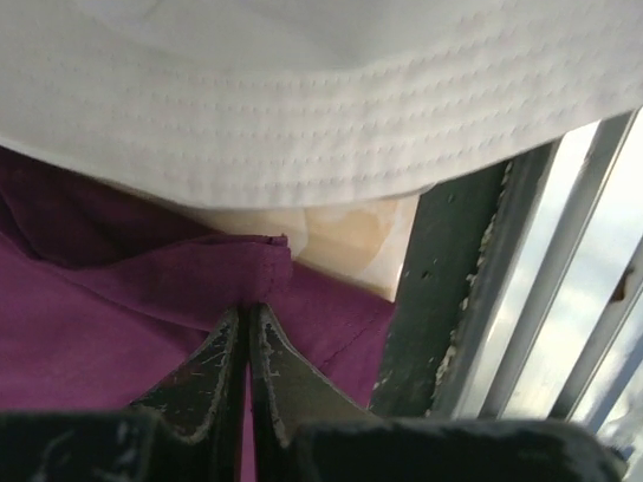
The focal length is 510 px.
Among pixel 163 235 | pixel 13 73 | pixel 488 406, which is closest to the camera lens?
pixel 13 73

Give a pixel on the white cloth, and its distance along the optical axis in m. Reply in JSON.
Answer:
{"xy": [270, 85], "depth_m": 0.146}

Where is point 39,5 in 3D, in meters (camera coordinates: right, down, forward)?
(-0.075, -0.063, 0.127)

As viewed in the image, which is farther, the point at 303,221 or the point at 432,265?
the point at 432,265

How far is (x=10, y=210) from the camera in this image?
15.3cm

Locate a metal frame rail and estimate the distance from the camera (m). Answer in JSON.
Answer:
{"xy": [524, 297], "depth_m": 0.194}

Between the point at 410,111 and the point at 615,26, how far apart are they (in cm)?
5.2

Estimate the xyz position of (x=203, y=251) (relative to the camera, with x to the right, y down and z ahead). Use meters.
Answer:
(-0.039, 0.003, 0.164)

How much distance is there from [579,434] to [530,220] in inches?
5.96

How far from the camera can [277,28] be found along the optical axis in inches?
5.45

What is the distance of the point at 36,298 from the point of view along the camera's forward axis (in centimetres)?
17.5

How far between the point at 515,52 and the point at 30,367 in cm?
20.0

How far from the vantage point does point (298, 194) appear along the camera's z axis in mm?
153

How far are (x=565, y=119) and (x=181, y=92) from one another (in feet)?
0.36

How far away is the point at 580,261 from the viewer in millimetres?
186

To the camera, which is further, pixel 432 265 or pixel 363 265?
pixel 432 265

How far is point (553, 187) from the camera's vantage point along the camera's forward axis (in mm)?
170

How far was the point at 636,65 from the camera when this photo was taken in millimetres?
141

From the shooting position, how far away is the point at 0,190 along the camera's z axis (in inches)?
5.87
